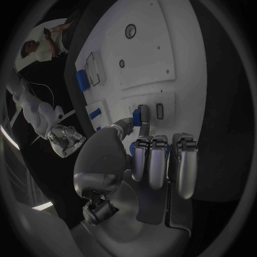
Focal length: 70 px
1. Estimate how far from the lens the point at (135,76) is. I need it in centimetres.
Around 11.5 cm
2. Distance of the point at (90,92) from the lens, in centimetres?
Around 23.8 cm
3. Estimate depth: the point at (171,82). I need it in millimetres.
Around 94 mm
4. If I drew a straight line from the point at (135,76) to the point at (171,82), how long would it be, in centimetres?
Around 6.0 cm
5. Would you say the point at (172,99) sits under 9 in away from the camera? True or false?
True
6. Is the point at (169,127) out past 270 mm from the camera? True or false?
False
